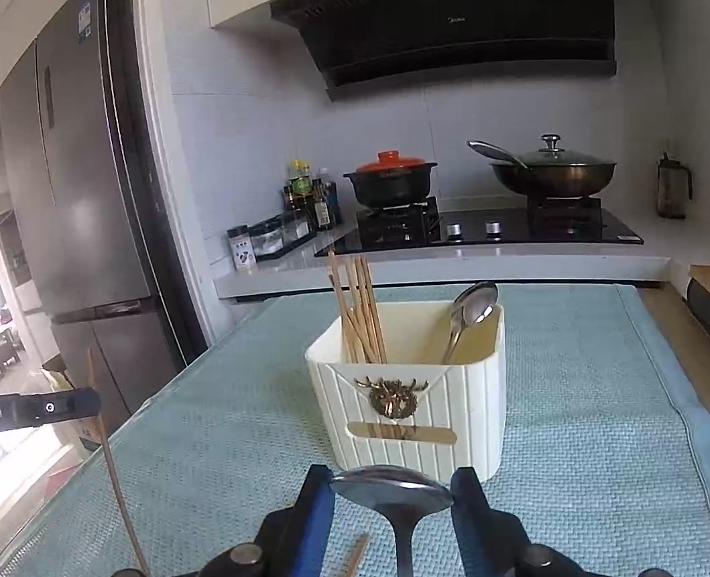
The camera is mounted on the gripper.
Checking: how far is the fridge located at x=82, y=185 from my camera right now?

About 101.9 cm

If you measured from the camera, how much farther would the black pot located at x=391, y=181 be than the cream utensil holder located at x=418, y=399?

About 72.1 cm

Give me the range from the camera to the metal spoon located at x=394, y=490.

About 10.5 cm

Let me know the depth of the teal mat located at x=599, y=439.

About 32.6 cm

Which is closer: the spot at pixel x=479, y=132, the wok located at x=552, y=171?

The wok located at x=552, y=171

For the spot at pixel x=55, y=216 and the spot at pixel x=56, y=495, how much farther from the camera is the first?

About 73.0 cm

